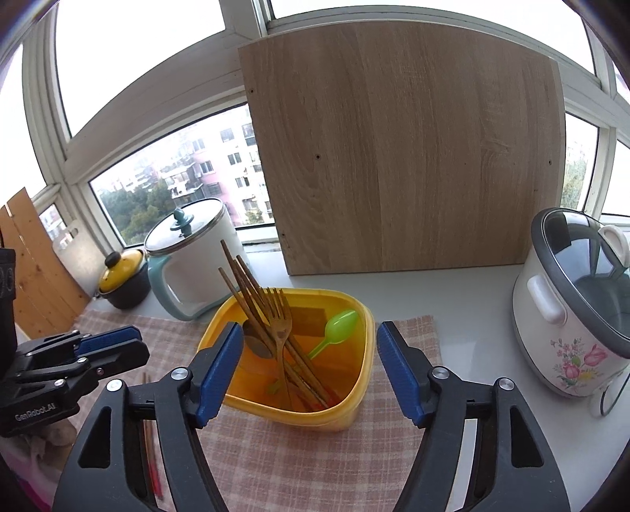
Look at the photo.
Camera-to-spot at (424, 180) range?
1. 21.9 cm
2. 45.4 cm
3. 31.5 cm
3. 31.5 cm
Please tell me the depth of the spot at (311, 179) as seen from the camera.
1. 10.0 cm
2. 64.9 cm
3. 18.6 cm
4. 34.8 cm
4. 34.8 cm
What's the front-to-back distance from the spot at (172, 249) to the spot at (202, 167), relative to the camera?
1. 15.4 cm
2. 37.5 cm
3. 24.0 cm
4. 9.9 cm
1. 15.4 cm
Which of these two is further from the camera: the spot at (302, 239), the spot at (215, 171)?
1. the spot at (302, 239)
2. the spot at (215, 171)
2. the spot at (215, 171)
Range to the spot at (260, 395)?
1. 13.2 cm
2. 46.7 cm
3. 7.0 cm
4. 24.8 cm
4. 24.8 cm
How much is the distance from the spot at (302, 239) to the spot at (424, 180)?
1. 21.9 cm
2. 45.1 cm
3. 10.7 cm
1. 21.9 cm
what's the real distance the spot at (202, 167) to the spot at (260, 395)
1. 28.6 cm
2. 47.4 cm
2. 47.4 cm
